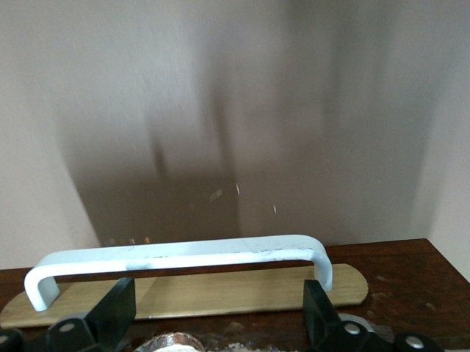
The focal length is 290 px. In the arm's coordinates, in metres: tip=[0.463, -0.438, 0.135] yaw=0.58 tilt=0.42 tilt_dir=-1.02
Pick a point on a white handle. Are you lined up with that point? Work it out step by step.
White handle: pixel (284, 247)
Going straight down, the gripper lands at: (228, 171)
Error right in the image ≈ 0.038 m
Error up in the image ≈ 0.018 m (measured in the arm's xy plane; from this camera angle, the point appears below the landing spot)
Image right, in the arm's axes = (cos(yaw), sin(yaw)) = (cos(0.58), sin(0.58)) = (0.836, 0.548)
Image up, in the arm's axes = (-sin(yaw), cos(yaw)) = (-0.548, 0.836)
Move = error right * image right + error up * image up = 0.038 * (0.836, 0.548) + 0.018 * (-0.548, 0.836) = (0.022, 0.036) m
New position = tip + move = (0.463, -0.438) + (0.022, 0.036) = (0.485, -0.402) m
Distance to move = sqrt(0.022^2 + 0.036^2) = 0.042 m
Lined up (within 0.02 m)? 0.042 >= 0.02, so no
